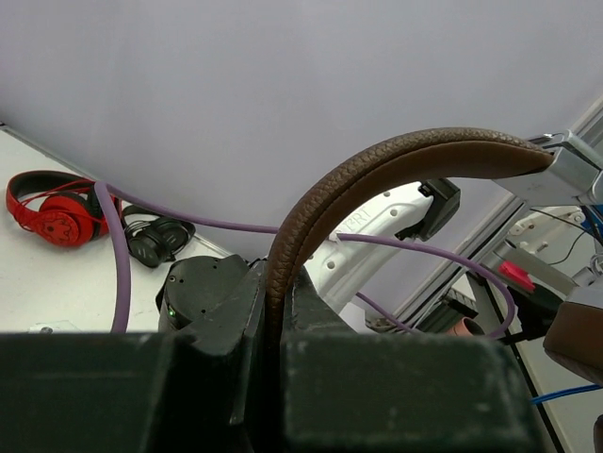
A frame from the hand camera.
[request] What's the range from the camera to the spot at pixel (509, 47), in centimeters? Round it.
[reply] 59 cm
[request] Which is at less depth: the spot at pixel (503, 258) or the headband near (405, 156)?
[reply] the headband near (405, 156)
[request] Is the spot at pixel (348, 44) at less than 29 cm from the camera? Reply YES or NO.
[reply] NO
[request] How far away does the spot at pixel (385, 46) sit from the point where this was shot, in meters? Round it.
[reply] 0.63 m
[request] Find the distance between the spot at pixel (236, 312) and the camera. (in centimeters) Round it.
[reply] 9 cm
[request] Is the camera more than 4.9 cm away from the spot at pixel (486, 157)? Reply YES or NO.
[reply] YES
